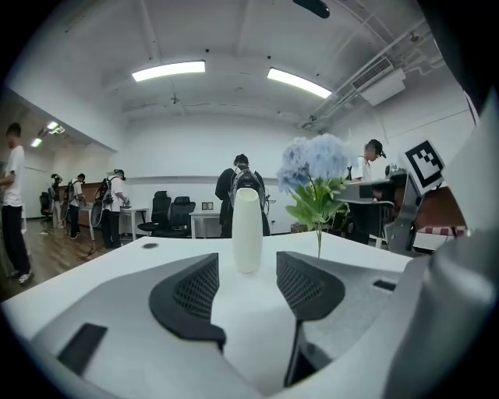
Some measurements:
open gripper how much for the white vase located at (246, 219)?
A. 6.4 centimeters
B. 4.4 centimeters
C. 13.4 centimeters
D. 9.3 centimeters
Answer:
A. 6.4 centimeters
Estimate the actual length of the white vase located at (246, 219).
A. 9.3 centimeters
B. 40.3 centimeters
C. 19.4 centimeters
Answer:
C. 19.4 centimeters
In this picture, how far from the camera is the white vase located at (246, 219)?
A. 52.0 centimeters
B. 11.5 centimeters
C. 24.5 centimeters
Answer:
C. 24.5 centimeters
